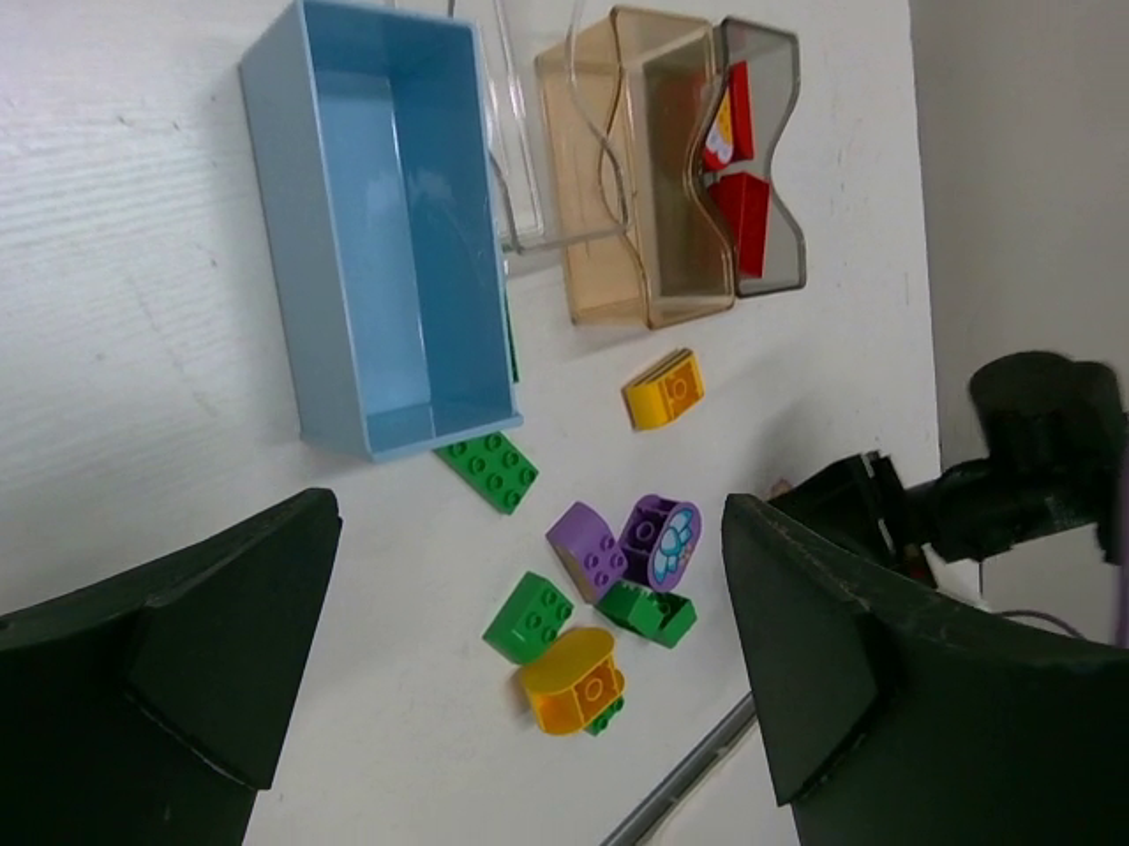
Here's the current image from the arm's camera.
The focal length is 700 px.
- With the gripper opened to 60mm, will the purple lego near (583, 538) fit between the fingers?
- Yep
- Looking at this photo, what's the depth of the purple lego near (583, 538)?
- Roughly 42.1cm
